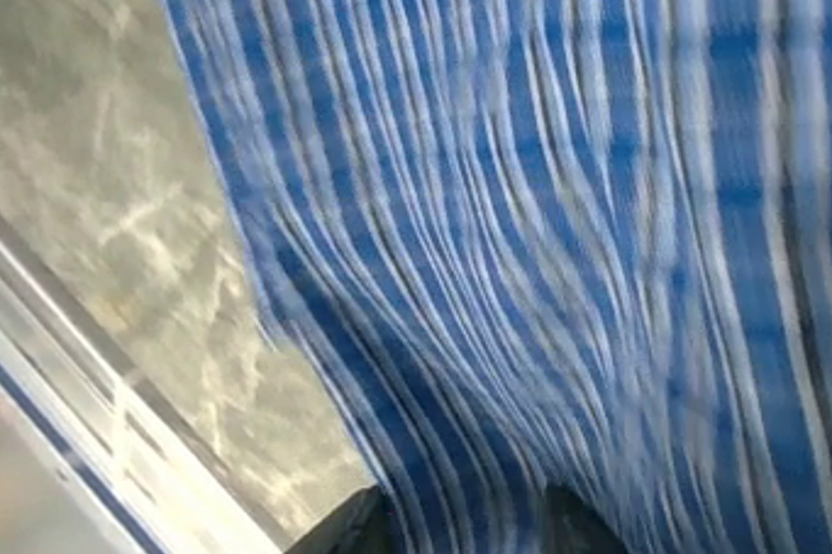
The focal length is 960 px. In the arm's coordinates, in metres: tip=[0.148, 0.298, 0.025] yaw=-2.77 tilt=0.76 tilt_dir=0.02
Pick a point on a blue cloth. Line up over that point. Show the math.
Blue cloth: pixel (767, 184)
Spot straight below the gripper: (508, 478)
Error right in the image ≈ 0.037 m
Error up in the image ≈ 0.063 m
Image right, in the arm's axes = (cos(yaw), sin(yaw)) = (cos(-2.77), sin(-2.77)) = (-0.932, -0.363)
Image up, in the arm's axes = (-sin(yaw), cos(yaw)) = (0.363, -0.932)
Move = error right × image right + error up × image up = 0.037 × (-0.932, -0.363) + 0.063 × (0.363, -0.932) = (-0.012, -0.072) m
Goal = tip + move = (0.148, 0.298) + (-0.012, -0.072) = (0.136, 0.226) m
Distance to move = √((-0.012)² + (-0.072)²) = 0.073 m
Lined up to begin with (within 0.02 m)? 0.073 ≥ 0.02, so no
